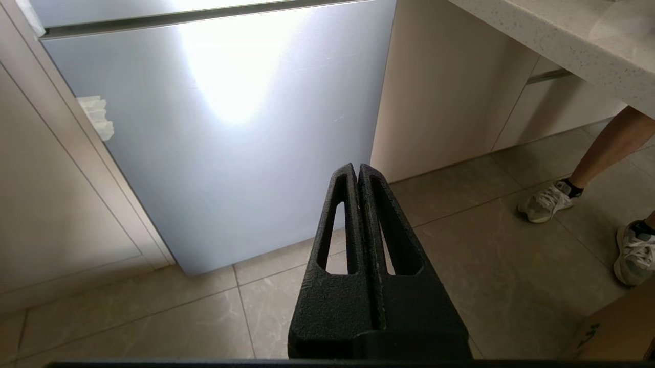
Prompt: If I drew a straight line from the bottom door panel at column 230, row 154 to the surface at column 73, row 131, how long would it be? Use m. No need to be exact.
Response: About 0.32 metres apart.

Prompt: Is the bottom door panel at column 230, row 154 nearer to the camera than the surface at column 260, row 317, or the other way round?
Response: The bottom door panel at column 230, row 154 is nearer the lens.

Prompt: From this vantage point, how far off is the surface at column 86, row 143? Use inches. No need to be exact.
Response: It's about 29 inches away.

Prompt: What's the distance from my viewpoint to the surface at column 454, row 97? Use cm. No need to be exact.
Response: 108 centimetres or so.

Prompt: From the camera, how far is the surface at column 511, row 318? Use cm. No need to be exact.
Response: 107 centimetres from the camera.

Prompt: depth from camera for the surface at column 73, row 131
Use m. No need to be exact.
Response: Around 0.70 metres.

